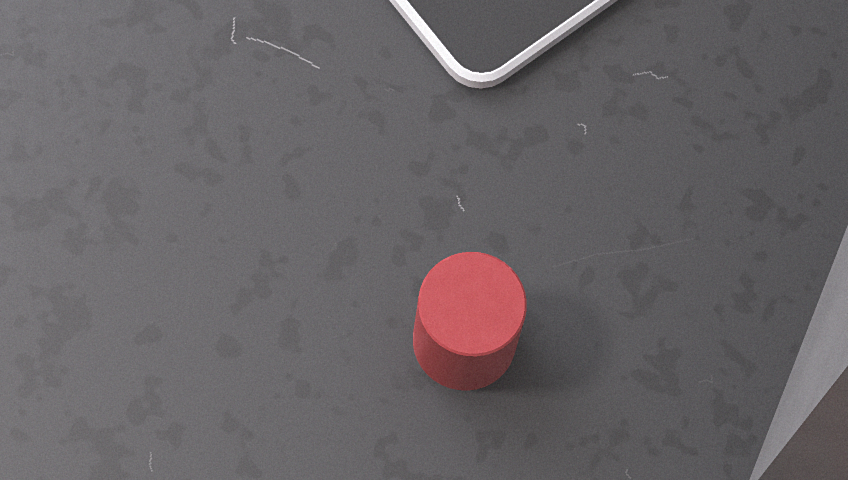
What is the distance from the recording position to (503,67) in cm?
70.3

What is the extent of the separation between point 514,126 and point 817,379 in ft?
0.460

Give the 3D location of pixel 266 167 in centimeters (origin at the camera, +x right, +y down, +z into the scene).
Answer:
(-4.3, -2.0, 69.9)

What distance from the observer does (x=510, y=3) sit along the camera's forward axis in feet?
2.324

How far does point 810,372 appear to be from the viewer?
628 mm

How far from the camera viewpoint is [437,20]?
70.6 centimetres

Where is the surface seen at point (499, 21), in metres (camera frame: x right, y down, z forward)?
(0.021, -0.060, 0.707)

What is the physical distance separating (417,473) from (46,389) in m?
0.101

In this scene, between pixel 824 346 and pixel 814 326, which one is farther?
pixel 814 326

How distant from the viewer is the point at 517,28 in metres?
0.706

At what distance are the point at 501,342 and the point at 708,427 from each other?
0.228ft

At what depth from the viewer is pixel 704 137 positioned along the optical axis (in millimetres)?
708

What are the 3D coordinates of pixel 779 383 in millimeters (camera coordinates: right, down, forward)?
(95, 38, 687)

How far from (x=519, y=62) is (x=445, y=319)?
9.0 cm

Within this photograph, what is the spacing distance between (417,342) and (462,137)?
65 mm

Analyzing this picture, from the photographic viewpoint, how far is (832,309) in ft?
2.097

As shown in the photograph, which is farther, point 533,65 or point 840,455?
point 533,65

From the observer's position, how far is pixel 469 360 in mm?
653

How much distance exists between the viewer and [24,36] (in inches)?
27.87

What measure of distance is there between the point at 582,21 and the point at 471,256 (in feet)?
0.298
